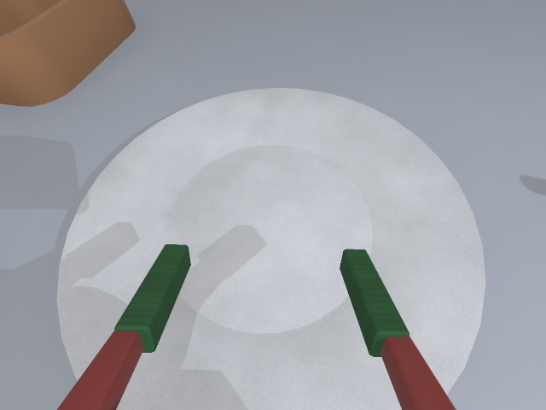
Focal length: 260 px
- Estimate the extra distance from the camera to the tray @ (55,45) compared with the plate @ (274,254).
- 0.073 meters.
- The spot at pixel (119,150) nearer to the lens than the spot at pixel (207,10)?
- Yes
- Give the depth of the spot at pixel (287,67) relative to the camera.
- Close to 0.208 meters.
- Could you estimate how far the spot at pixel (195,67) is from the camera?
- The camera is 0.216 meters from the spot at pixel (195,67).
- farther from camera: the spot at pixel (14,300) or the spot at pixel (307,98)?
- The spot at pixel (307,98) sits farther back.
